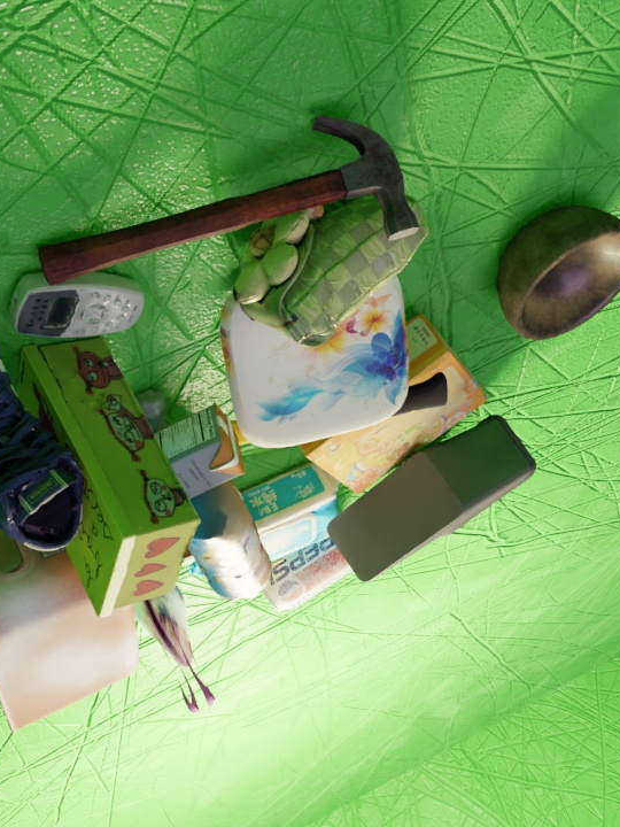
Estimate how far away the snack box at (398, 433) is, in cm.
120.3
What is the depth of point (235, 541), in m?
1.092
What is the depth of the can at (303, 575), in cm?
144.5
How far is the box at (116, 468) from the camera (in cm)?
92.2
